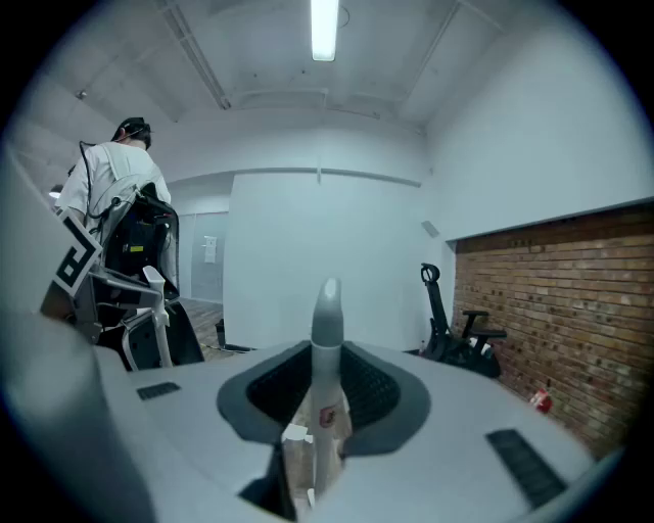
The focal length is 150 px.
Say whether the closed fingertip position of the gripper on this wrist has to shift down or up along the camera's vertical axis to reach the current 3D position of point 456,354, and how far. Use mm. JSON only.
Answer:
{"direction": "down", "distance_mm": 591}

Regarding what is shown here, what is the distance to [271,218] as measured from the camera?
156.8 cm

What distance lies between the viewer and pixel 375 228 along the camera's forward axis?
1616 mm

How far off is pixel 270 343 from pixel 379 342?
1.219 metres

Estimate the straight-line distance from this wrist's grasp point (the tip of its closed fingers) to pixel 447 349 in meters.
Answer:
1.220

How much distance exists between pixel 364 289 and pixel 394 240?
0.642 m

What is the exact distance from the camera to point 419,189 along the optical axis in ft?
5.414

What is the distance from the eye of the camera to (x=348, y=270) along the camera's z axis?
158.8 cm

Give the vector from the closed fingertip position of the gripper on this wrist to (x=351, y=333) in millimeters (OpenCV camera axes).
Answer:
(264, 719, 1457)

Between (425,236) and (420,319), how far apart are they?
3.234 feet

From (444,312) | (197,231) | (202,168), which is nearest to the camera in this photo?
(444,312)

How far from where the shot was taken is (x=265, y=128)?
1538mm

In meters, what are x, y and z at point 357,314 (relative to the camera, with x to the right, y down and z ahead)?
(0.318, 0.555, 1.574)

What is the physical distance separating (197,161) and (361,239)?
235.8 cm

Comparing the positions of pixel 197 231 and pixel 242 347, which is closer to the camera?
pixel 242 347

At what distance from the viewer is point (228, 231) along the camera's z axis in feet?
5.068

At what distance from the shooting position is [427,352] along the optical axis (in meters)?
0.991

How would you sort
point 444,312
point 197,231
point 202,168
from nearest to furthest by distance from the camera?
point 444,312, point 202,168, point 197,231

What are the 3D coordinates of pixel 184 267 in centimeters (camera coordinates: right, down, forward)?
(-382.3, 14.0, 326.7)

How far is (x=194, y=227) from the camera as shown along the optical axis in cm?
330.6

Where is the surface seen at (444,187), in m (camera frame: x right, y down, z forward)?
(1.387, -0.885, 1.470)

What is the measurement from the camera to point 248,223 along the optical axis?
1.556 meters

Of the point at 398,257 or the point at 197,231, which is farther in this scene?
the point at 197,231

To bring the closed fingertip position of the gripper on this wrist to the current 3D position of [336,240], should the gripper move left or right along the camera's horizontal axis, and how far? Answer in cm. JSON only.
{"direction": "right", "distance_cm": 10.7}

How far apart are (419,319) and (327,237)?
143.0 centimetres

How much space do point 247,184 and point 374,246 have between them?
5.256ft

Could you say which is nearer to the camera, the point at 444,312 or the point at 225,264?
the point at 444,312
